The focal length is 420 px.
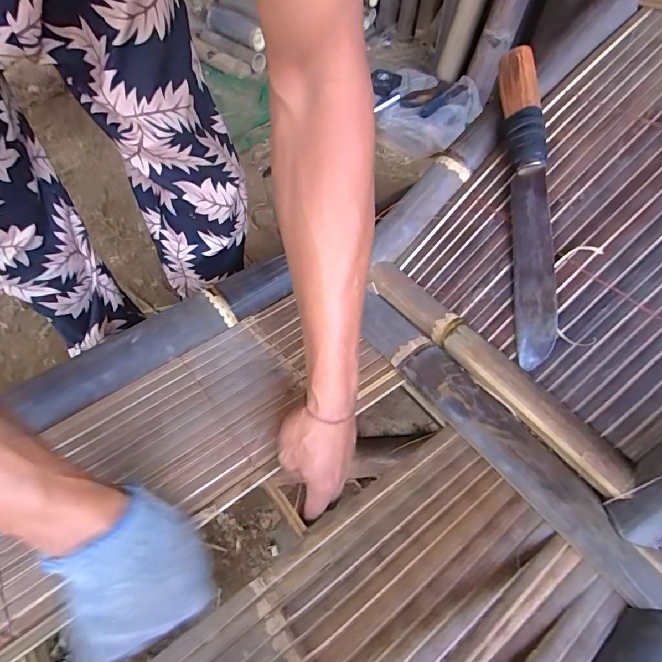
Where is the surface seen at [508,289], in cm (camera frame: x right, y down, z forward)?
(18.8, -4.4, 44.3)

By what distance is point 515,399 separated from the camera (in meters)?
0.408

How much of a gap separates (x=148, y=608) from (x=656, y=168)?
0.570 m

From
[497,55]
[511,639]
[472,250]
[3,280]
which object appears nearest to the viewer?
[511,639]

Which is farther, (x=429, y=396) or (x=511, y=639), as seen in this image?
(x=429, y=396)

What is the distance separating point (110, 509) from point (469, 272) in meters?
0.402

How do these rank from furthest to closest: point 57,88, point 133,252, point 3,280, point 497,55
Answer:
point 57,88, point 497,55, point 133,252, point 3,280

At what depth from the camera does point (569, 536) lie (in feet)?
1.182

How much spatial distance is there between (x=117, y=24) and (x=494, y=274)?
46.4 centimetres

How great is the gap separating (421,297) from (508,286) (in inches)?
3.67

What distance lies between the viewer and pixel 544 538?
367 mm

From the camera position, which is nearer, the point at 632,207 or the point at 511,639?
the point at 511,639

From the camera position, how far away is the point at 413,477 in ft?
1.342

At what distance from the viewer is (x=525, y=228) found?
439 mm

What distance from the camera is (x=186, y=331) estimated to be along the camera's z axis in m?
0.496

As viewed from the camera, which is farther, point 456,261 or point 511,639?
point 456,261

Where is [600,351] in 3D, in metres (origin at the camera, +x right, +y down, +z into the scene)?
(0.255, 0.019, 0.396)

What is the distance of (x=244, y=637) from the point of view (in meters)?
0.321

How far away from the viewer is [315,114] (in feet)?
0.876

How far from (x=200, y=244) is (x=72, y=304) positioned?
0.687 ft

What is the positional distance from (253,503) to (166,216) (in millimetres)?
483

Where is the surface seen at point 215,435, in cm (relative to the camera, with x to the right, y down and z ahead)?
(-11.8, 10.6, 42.6)

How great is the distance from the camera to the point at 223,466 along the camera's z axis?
40.7cm
